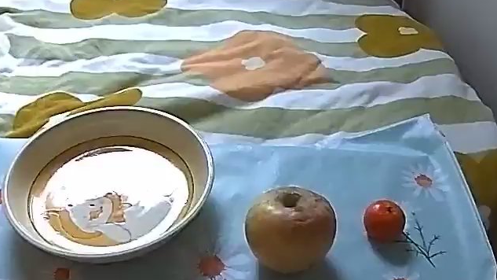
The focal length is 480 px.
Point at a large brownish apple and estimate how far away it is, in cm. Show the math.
Pixel: (291, 223)
Endpoints: (245, 230), (335, 230)
Size in the image = 335 - 245 = 90 px
True size: about 7.0 cm
Distance = focal length * true size / size in the image = 480 * 7.0 / 90 = 37.3 cm
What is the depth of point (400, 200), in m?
0.457
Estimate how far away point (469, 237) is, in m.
0.408
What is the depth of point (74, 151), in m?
0.491
